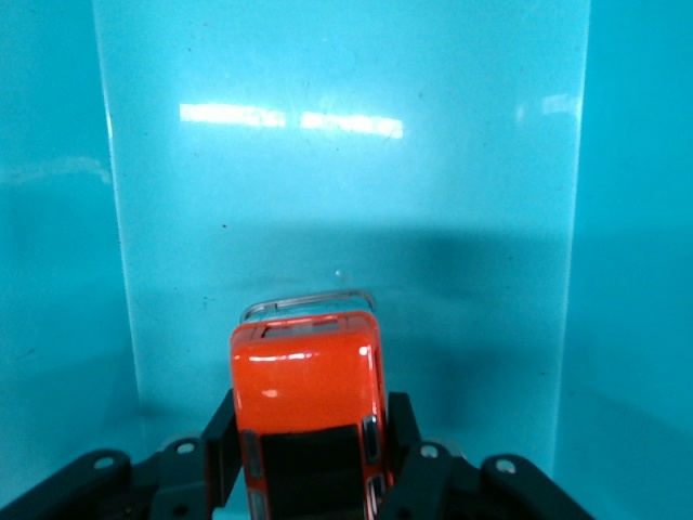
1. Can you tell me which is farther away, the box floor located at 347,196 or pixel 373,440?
The box floor located at 347,196.
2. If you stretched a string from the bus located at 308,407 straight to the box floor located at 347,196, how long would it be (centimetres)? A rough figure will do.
Approx. 10 cm.
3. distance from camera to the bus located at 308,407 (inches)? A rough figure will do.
Approx. 5 in.
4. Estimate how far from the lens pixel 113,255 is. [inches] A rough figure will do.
Approx. 8 in.
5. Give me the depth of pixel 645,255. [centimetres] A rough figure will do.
Approx. 15 cm.
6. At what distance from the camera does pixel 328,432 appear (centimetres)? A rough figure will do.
Approx. 13 cm.
